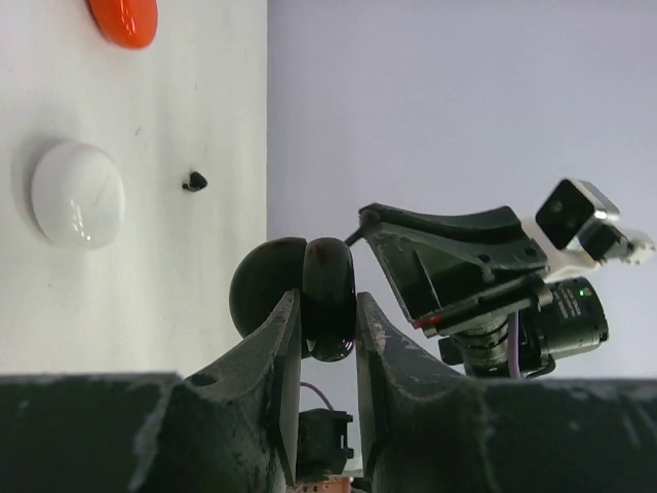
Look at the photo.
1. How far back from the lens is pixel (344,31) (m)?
0.77 meters
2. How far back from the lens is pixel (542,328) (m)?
0.32 meters
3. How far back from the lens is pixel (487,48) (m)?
0.77 meters
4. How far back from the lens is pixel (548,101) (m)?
0.78 meters
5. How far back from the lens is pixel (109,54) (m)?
0.22 meters
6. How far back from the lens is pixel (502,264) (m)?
0.25 meters
